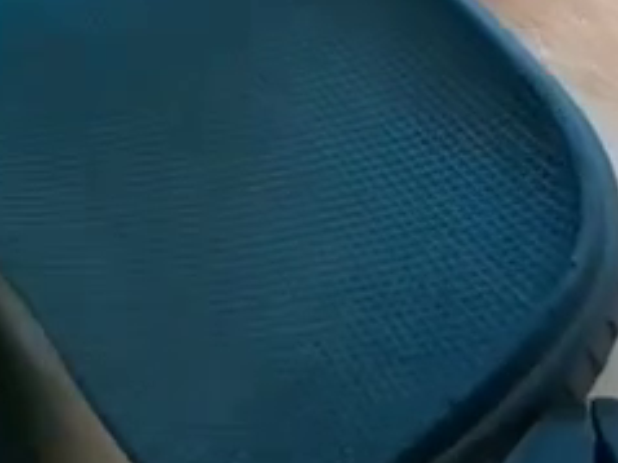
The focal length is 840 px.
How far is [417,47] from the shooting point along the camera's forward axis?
0.137 m

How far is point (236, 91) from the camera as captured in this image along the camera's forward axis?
14.9 centimetres

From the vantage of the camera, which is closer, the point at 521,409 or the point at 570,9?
the point at 521,409

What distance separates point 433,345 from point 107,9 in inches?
3.58

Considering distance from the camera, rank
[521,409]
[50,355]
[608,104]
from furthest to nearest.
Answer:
1. [50,355]
2. [608,104]
3. [521,409]

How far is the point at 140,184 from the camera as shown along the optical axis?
15.1cm

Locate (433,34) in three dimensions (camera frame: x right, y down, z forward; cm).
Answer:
(2.0, -3.1, 13.6)

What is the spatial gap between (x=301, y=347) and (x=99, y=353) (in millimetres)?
35

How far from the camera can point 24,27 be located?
173 millimetres

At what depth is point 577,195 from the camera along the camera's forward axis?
0.115 m

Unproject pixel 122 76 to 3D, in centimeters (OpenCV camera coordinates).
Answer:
(-3.1, -2.7, 16.0)

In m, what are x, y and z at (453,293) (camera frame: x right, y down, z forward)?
(0.021, 0.009, 0.118)

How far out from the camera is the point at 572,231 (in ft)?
0.370

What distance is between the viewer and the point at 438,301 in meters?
0.119

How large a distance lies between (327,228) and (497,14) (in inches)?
2.09

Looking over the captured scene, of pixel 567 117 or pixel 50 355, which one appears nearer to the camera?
pixel 567 117

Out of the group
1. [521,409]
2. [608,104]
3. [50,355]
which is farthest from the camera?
[50,355]

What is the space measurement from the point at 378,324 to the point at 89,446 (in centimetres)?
6.1

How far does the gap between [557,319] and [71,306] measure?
8.1 cm

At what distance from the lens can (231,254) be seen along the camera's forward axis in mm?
139

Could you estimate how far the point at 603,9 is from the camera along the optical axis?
0.467ft

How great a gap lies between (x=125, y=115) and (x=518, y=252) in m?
0.076
